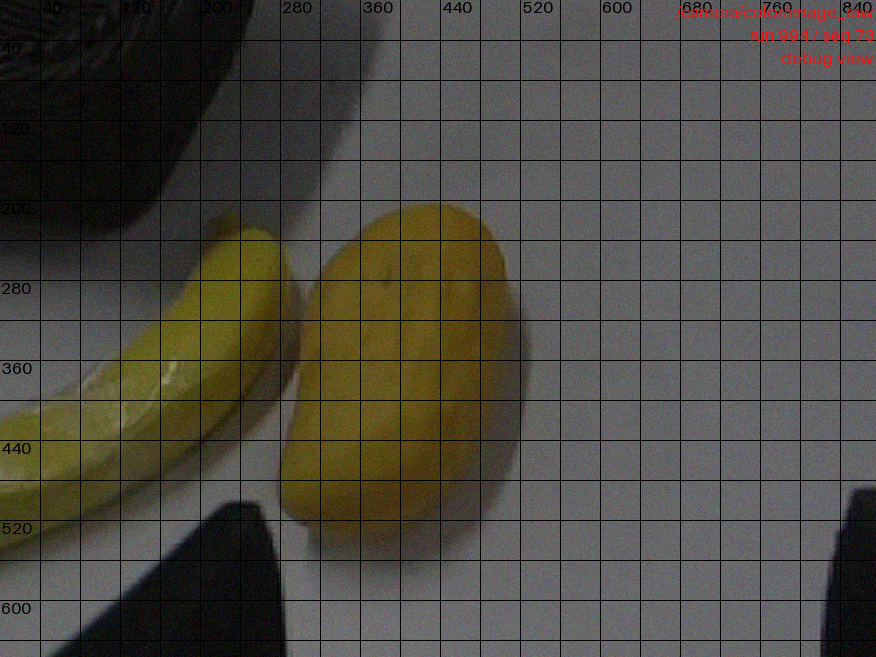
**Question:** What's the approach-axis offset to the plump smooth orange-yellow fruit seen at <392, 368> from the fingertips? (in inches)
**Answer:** 8.6

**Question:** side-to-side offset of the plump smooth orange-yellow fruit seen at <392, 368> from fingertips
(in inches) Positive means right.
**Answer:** -1.7

